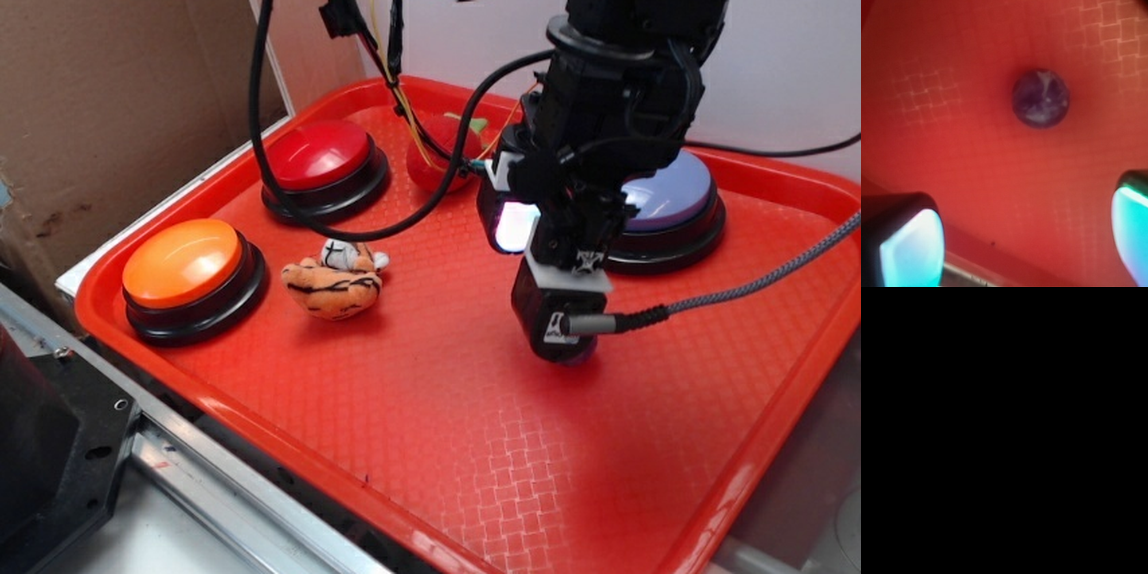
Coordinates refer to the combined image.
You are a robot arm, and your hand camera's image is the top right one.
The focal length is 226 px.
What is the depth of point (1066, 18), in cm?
10.2
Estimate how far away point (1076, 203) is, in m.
0.140
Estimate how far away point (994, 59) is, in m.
0.110
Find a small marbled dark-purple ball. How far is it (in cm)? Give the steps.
Position in the image: (1041, 98)
Edge pixels: (1041, 69), (1041, 128)
Apparent size = 128 - 69 = 59 px
True size ~ 2.6 cm
Depth = focal length * true size / apparent size = 226 * 2.6 / 59 = 10.0 cm
